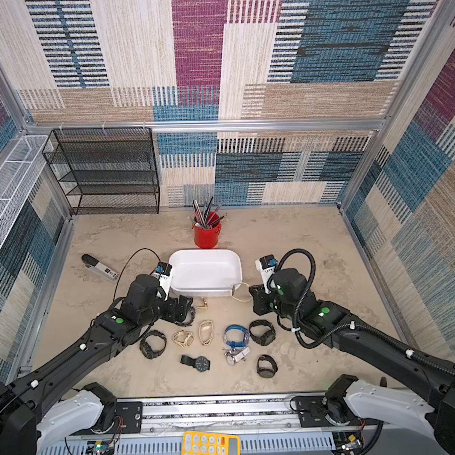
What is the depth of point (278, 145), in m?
1.051
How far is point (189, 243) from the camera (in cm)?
111.3
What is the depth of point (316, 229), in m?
1.160
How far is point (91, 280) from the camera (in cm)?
102.0
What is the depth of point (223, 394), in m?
0.797
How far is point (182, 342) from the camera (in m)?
0.854
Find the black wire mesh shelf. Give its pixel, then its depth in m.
(98, 171), 1.123 m
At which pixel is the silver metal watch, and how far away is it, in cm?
(233, 356), 82.1 cm
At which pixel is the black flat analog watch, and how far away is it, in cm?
(201, 363), 83.2 cm
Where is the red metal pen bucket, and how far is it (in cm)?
(207, 237), 110.8 cm
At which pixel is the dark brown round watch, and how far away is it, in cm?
(264, 372), 79.9 cm
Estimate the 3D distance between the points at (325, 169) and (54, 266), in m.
1.128
